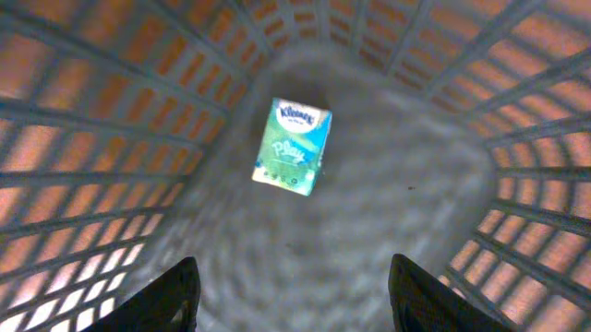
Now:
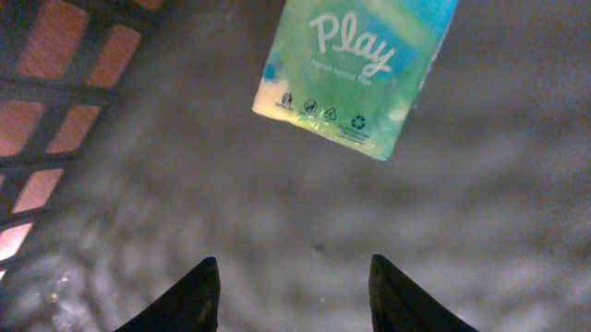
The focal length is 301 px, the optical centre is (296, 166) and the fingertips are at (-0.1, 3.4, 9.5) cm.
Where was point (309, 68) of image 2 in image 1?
[273, 161]
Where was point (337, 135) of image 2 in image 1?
[286, 186]
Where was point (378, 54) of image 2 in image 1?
[298, 154]
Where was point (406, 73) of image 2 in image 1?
[311, 161]
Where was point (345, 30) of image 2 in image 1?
[285, 147]
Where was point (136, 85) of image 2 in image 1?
[200, 173]
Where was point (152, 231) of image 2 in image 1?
[204, 247]
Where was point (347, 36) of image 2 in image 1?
[286, 149]
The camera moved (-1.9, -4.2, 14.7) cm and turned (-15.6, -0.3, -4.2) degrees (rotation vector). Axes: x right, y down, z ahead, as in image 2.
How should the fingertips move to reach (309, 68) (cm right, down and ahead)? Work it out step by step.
Match in image 1: (273, 161)
Lens distortion: small
Without the rotation = (273, 161) rotated by (15.6, 0.3, 4.2) degrees = (277, 75)
Disparity in x = 277 - 309 = -32 px
Pixels from centre = 277 - 296 = -19 px
Depth = (focal length × move right - pixels from centre × move ahead) / disparity = (301 × (-1.9) - (-19) × 14.7) / (-32) = (-571.9 - (-279.3)) / (-32) = -292.6 / (-32) = 9.1 cm
Right of the camera = (x - centre x) × depth / focal length = (309 - 296) × 9.1 / 301 = 0.4 cm
Down from the camera = (y - centre y) × depth / focal length = (68 - 166) × 9.1 / 301 = -3.0 cm
From the fingertips = (right, down, depth) - fingertips = (0.4, -3.0, 9.1) - (-0.1, 3.4, 9.5) = (0.5, -6.4, -0.4) cm
Between the fingers? no
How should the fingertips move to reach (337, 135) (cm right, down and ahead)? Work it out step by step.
Match in image 1: (286, 186)
Lens distortion: small
Without the rotation = (286, 186) rotated by (15.6, 0.3, 4.2) degrees = (289, 102)
Disparity in x = 289 - 337 = -48 px
Pixels from centre = 289 - 296 = -7 px
Depth = (focal length × move right - pixels from centre × move ahead) / disparity = (301 × (-1.9) - (-7) × 14.7) / (-48) = (-571.9 - (-102.9)) / (-48) = -469 / (-48) = 9.8 cm
Right of the camera = (x - centre x) × depth / focal length = (337 - 296) × 9.8 / 301 = 1.3 cm
Down from the camera = (y - centre y) × depth / focal length = (135 - 166) × 9.8 / 301 = -1.0 cm
From the fingertips = (right, down, depth) - fingertips = (1.3, -1.0, 9.8) - (-0.1, 3.4, 9.5) = (1.4, -4.4, 0.3) cm
Between the fingers? no
